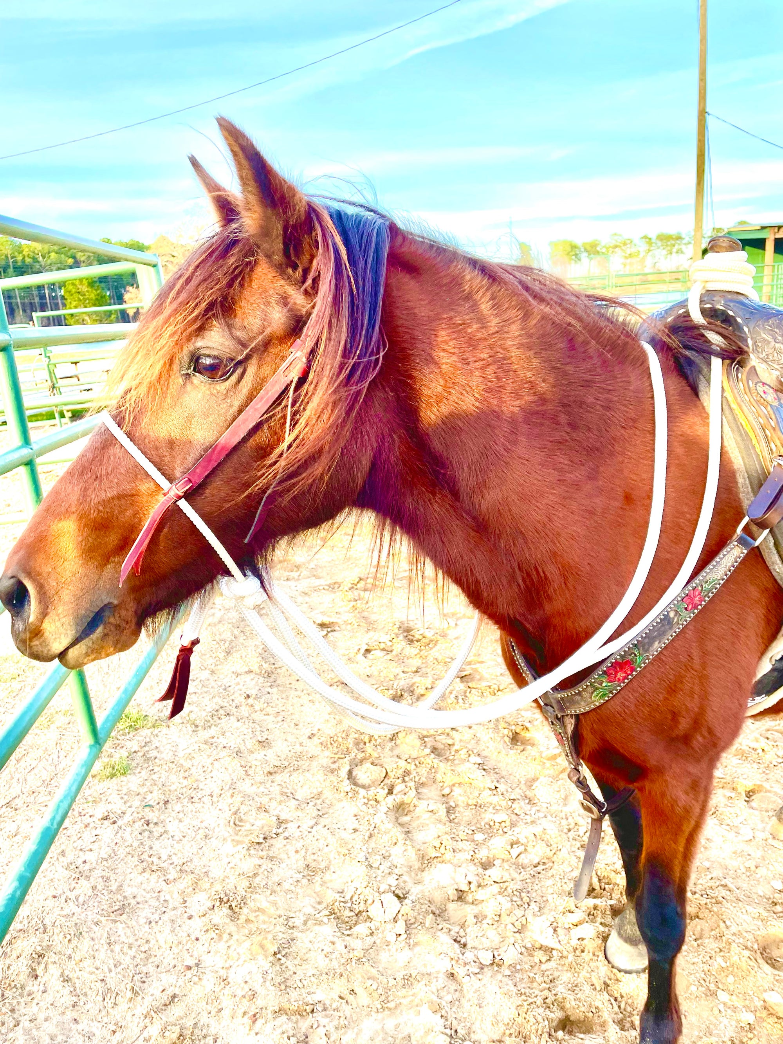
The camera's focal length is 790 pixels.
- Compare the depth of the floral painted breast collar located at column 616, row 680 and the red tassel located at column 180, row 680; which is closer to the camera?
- the floral painted breast collar
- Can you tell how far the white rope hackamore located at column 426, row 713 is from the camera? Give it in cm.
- 113 cm
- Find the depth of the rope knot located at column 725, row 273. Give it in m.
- 1.12 m
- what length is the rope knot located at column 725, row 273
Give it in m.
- 0.09 m
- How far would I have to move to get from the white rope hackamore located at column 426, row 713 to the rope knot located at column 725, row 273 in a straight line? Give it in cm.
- 76 cm
